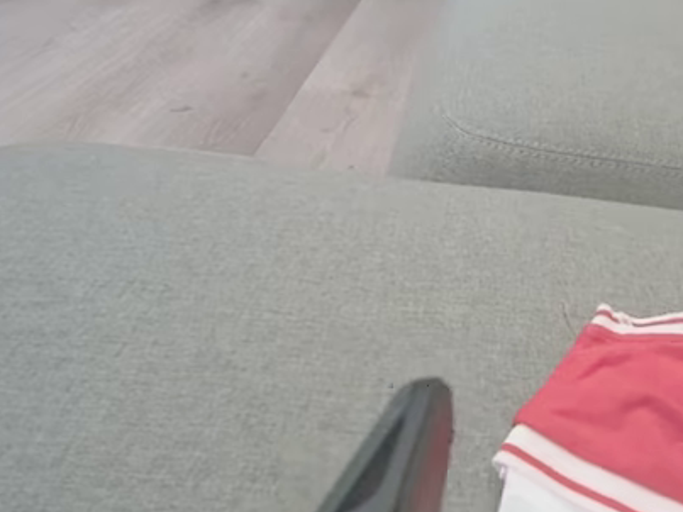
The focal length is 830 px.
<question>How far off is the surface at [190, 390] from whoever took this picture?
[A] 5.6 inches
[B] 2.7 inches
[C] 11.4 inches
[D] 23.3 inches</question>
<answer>[C] 11.4 inches</answer>
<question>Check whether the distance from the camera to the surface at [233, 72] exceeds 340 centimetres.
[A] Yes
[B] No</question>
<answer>[B] No</answer>
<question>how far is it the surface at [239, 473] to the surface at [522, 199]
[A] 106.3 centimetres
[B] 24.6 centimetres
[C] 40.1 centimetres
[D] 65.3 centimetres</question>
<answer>[B] 24.6 centimetres</answer>
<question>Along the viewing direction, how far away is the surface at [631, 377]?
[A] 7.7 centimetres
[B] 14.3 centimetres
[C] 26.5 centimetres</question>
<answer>[C] 26.5 centimetres</answer>
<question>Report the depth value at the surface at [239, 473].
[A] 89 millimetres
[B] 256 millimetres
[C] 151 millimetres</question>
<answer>[B] 256 millimetres</answer>
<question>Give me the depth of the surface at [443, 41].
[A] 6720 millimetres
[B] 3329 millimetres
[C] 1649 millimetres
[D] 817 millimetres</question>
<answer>[D] 817 millimetres</answer>
